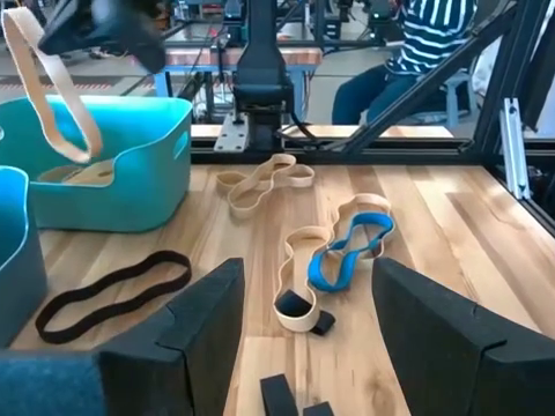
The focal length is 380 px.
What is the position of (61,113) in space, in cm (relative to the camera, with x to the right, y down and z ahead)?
(-32.0, -14.0, 55.4)

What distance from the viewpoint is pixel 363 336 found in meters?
0.328

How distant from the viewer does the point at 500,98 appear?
558 mm

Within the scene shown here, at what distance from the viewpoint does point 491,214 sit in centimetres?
49.1

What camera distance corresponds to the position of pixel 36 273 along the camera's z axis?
34.7 cm

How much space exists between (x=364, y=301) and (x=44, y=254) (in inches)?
14.14

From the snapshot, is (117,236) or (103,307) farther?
(117,236)

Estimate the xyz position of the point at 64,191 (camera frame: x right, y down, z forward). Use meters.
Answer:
(-0.237, -0.019, 0.414)

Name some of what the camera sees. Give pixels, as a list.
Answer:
- thin tan rubber band [50, 98]

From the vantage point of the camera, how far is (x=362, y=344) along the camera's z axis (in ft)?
1.052

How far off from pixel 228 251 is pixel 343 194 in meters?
0.198

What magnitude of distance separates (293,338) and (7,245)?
306mm

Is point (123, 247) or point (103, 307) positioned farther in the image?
point (123, 247)

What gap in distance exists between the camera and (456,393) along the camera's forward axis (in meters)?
0.066

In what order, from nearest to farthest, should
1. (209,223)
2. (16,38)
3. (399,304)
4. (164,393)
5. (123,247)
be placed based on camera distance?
(164,393), (399,304), (16,38), (123,247), (209,223)

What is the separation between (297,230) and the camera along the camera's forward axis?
17.36 inches

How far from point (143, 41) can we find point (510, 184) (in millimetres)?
526

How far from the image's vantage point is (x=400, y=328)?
8.7 cm
